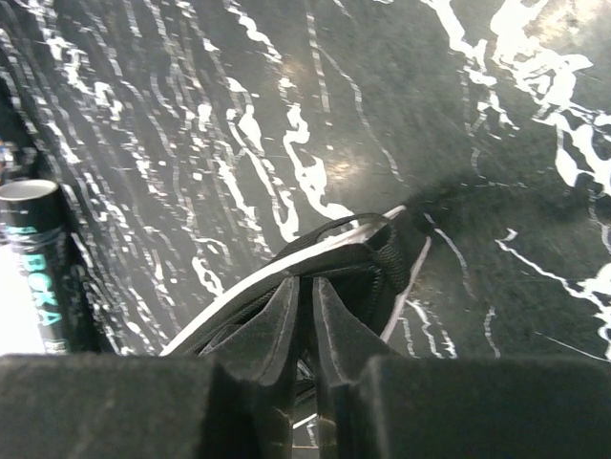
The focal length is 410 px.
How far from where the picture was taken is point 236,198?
1.051 feet

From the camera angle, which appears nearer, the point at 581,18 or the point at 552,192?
the point at 581,18

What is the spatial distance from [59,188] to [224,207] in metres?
0.328

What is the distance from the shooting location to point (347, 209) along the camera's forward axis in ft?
0.843

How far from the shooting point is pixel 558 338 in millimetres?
202

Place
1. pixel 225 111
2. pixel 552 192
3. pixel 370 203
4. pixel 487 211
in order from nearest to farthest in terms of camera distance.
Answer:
pixel 552 192 → pixel 487 211 → pixel 370 203 → pixel 225 111

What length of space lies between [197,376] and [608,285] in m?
0.205

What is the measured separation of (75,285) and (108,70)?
1.128 feet

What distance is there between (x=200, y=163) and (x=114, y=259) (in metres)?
0.244

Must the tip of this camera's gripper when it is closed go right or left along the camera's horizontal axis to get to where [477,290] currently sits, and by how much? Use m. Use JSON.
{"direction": "right", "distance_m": 0.092}

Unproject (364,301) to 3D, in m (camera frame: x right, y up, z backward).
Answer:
(0.022, -0.027, -0.157)

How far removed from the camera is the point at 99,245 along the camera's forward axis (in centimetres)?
51.5

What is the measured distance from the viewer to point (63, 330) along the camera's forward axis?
1.941 feet

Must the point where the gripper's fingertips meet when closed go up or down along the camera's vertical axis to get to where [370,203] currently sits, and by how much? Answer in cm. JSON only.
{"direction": "up", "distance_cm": 3.7}

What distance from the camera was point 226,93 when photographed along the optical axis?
0.949ft

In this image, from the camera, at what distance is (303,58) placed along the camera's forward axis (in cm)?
24.1

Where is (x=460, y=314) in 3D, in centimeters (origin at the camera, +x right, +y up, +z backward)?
(8.8, -4.8, -23.1)

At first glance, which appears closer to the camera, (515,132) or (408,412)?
(408,412)

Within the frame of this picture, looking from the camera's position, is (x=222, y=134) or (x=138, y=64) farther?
(x=138, y=64)

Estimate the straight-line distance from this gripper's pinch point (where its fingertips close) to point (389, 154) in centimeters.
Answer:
11.0

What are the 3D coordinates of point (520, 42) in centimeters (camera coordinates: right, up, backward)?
(9.0, 7.8, -17.1)

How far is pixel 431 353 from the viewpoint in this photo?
0.830 ft

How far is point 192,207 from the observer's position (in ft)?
1.188

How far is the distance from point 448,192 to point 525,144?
43 mm

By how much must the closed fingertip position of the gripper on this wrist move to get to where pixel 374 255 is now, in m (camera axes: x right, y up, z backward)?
(0.026, 0.012, -0.007)

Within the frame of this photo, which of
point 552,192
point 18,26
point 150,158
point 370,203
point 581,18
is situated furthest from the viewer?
point 18,26

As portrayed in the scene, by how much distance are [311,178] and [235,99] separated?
0.079 metres
